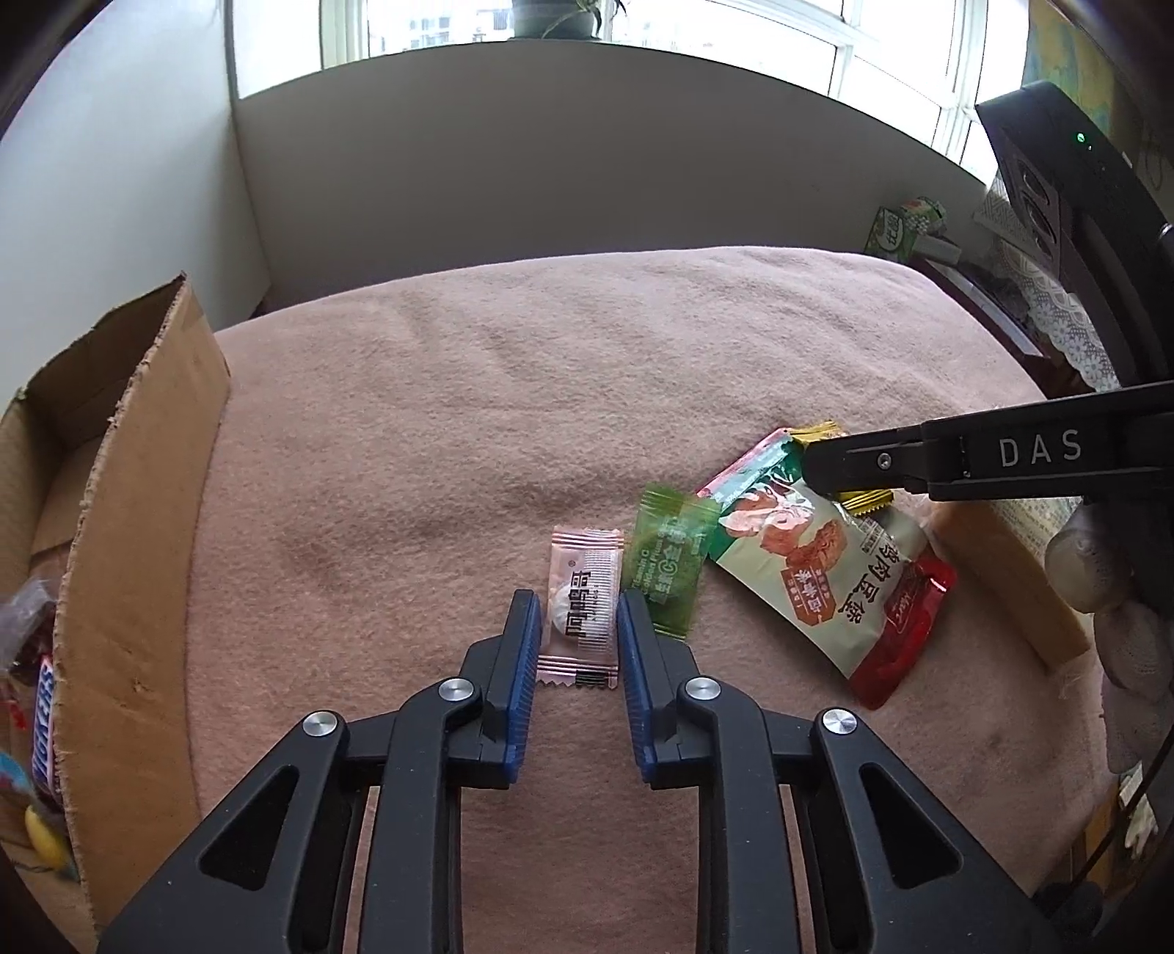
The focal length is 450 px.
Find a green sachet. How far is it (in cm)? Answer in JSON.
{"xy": [665, 566], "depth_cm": 13.2}
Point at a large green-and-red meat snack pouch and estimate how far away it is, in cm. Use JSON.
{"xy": [822, 580], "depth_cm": 12.3}
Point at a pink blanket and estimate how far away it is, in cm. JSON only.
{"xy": [514, 382], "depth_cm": 18.0}
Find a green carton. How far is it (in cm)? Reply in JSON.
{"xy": [899, 228], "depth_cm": 60.0}
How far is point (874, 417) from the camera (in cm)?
18.2
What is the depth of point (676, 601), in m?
0.127
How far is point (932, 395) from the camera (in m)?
0.195
